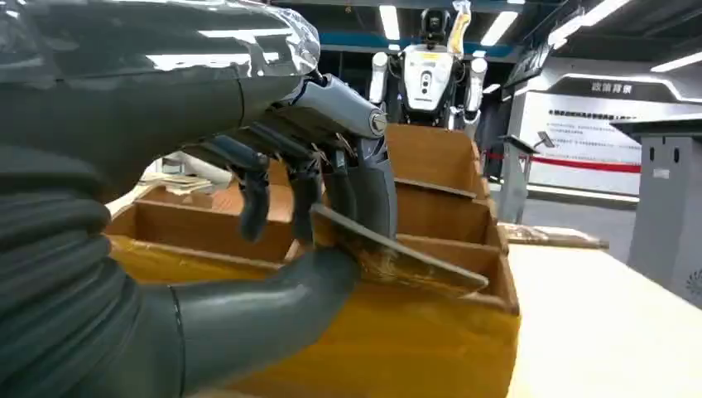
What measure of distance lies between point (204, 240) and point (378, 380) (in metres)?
0.116

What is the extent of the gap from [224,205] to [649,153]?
1.437m

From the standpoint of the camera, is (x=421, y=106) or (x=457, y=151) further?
(x=421, y=106)

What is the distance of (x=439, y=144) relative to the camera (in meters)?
0.282

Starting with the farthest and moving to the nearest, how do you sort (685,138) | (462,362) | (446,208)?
(685,138) > (446,208) > (462,362)

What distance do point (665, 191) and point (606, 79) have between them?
17.529ft

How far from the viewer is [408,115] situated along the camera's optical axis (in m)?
2.112

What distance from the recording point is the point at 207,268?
15.8 cm

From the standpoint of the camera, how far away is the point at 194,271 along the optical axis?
0.159 meters

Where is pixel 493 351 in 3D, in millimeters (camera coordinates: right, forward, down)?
(58, 148, 63)

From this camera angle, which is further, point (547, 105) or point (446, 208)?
point (547, 105)

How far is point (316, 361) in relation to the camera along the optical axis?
6.29 inches

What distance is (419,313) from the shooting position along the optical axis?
148 mm

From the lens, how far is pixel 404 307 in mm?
148

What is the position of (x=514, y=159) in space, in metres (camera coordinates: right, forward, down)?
(1.486, 3.323, -0.387)

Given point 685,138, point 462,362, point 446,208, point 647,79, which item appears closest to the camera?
point 462,362

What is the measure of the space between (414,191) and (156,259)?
0.139m

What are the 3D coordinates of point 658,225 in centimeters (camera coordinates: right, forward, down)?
(98.1, 113.7, 8.2)

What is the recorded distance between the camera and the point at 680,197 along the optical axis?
1.072 meters

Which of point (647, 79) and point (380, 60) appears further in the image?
point (647, 79)

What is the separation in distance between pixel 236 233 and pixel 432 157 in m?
0.166

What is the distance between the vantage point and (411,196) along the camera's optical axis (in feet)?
0.691

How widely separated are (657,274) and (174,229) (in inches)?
56.27
